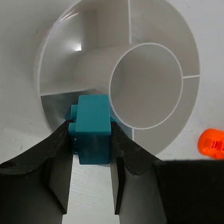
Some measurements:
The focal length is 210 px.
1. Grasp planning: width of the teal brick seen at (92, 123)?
2.5cm
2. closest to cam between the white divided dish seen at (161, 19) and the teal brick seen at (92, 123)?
the teal brick
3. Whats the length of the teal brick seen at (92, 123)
4.4cm
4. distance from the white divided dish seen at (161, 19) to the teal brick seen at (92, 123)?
11.9cm
